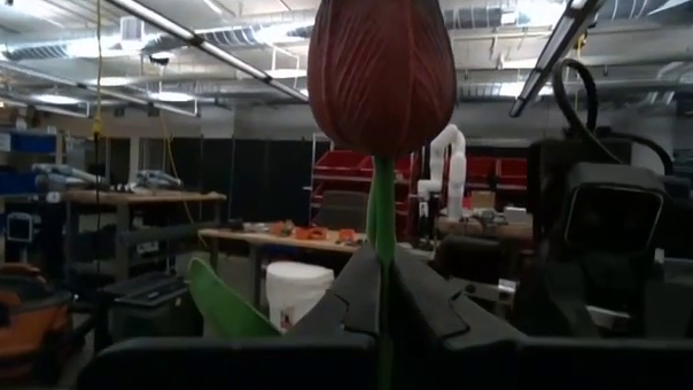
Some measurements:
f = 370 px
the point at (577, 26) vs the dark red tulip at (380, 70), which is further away The point at (577, 26)
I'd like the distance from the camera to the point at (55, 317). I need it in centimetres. 212 centimetres
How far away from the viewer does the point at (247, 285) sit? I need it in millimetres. 3709 millimetres
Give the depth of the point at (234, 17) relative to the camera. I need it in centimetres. 394 centimetres
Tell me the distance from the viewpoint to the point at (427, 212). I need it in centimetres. 234 centimetres
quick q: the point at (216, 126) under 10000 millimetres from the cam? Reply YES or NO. YES
